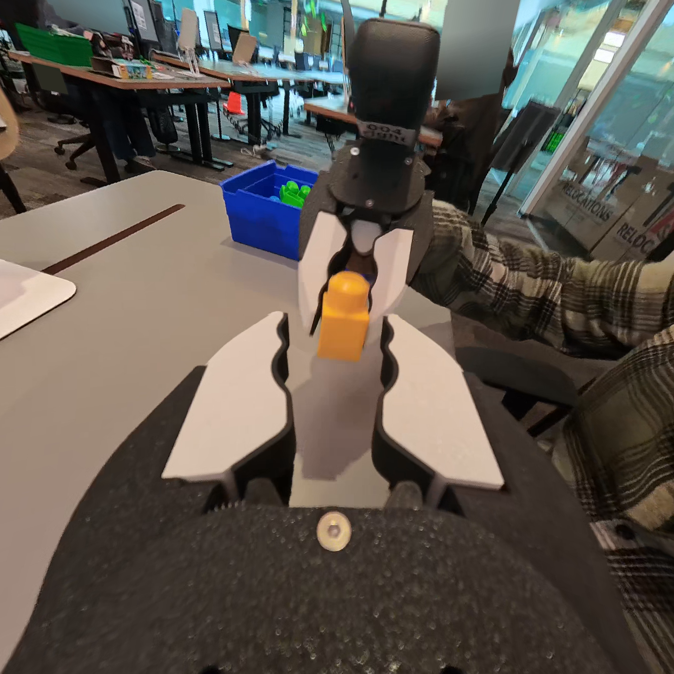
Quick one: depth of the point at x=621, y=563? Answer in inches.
9.7 inches.

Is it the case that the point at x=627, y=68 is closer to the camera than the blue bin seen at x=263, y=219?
no

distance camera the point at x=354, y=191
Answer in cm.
The point at x=354, y=191 sits about 20.8 centimetres away.

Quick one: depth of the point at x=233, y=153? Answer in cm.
Close to 337.2 centimetres.

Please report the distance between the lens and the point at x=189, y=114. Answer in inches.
Roughly 103.0 inches from the viewpoint.

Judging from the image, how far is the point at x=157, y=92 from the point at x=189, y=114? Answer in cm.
Around 75.9 centimetres.

